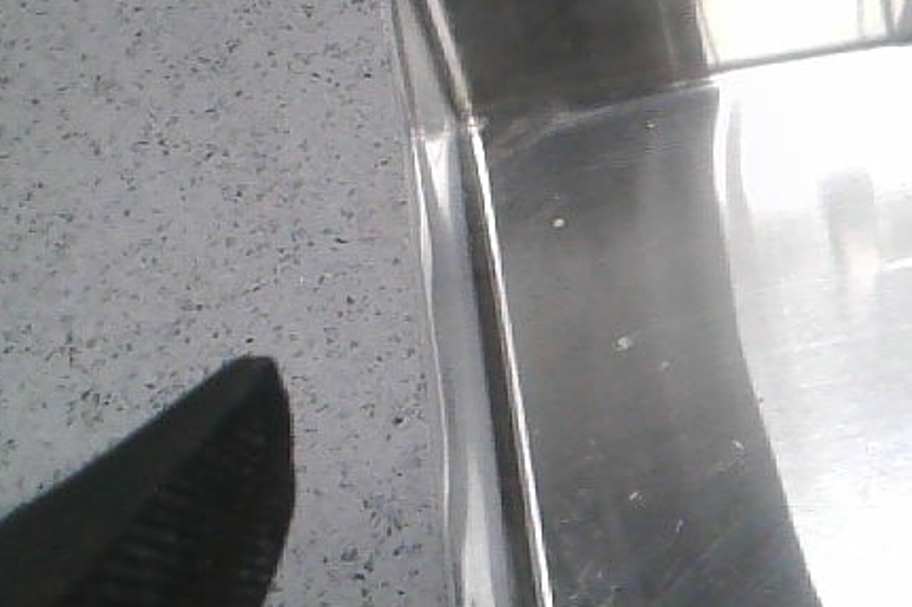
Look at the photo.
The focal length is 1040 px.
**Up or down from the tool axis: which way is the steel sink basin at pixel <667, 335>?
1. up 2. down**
2

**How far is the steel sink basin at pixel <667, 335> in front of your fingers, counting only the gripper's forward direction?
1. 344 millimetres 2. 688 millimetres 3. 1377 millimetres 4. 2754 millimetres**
1

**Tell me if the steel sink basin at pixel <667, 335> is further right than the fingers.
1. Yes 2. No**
1

